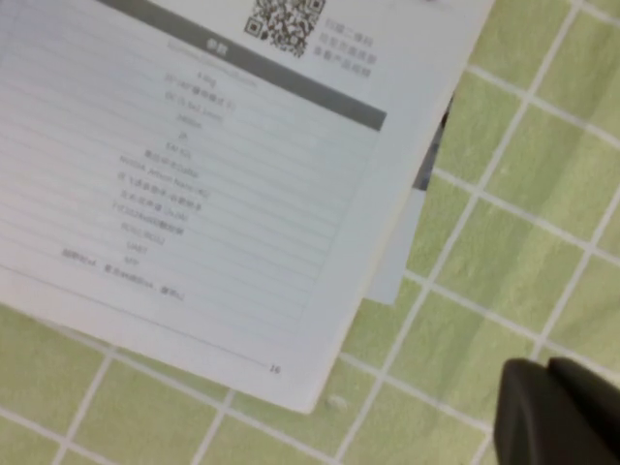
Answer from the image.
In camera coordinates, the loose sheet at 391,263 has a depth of nine inches.
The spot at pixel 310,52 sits eight inches from the camera.
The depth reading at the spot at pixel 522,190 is nine inches.
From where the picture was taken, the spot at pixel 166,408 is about nine inches away.
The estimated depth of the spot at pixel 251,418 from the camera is nine inches.
